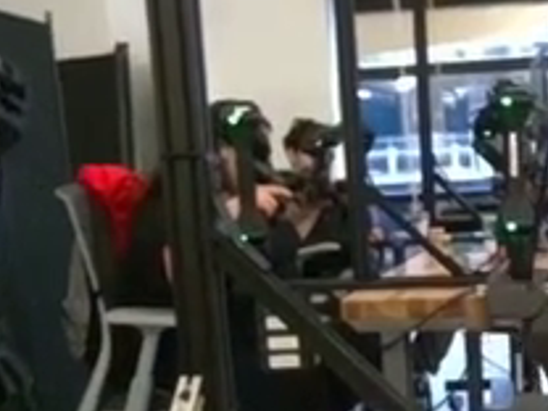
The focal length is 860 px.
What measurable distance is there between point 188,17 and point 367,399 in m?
0.355

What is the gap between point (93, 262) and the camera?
245.3 centimetres

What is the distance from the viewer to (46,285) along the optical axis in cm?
358.1

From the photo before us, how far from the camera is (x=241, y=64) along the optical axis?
3.722 m

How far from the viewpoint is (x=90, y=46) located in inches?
155.07

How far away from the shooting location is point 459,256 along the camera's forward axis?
1983 millimetres

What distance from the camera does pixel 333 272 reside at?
7.300ft

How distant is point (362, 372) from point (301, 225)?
1.655 meters

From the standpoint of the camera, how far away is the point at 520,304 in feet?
1.559

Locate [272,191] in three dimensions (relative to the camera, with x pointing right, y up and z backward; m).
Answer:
(0.005, 0.035, -2.281)

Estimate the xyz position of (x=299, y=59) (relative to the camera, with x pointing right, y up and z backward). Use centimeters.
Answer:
(11.8, 59.0, -364.5)

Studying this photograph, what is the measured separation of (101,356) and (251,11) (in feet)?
5.976

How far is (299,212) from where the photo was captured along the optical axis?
7.842 feet

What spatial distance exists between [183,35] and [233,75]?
2.988 m

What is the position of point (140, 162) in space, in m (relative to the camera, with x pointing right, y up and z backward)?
(-0.526, 0.172, -3.854)

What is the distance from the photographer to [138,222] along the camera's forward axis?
2397 millimetres
